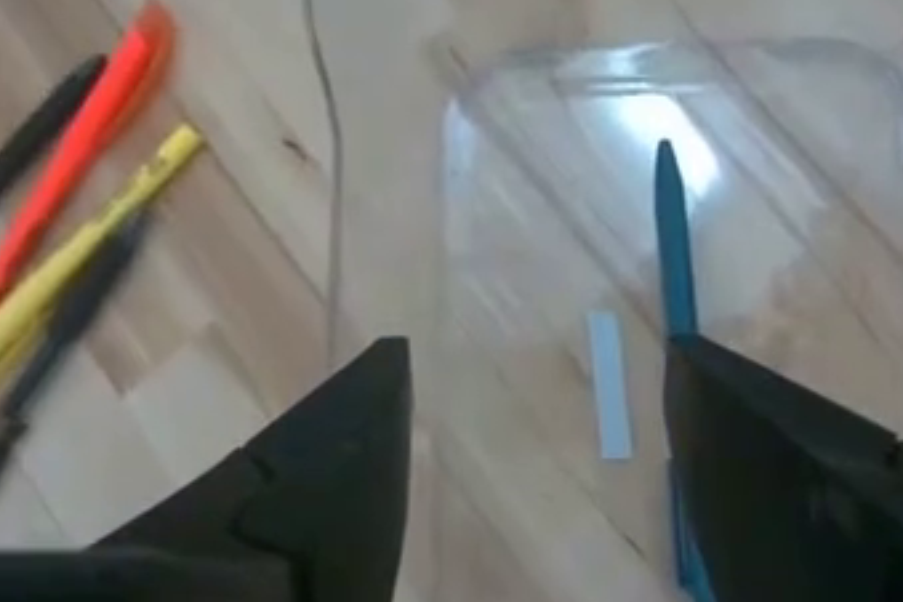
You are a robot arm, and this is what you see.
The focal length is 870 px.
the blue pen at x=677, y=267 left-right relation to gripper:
right
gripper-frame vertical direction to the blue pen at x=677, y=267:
down
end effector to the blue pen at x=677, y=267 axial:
15.0 cm
